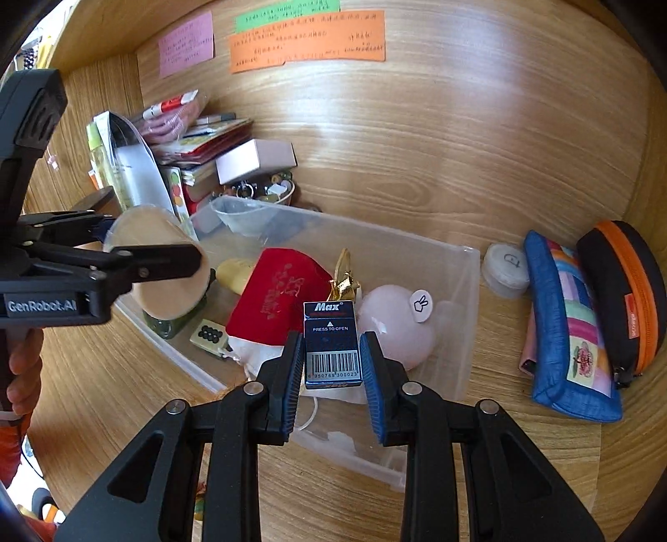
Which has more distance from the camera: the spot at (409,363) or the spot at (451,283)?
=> the spot at (451,283)
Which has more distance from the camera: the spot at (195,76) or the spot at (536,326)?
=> the spot at (195,76)
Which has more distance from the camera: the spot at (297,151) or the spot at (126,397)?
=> the spot at (297,151)
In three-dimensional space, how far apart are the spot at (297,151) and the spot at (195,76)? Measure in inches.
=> 8.8 in
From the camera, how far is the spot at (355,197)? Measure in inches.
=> 12.1 in
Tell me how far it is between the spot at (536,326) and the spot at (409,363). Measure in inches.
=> 4.8 in
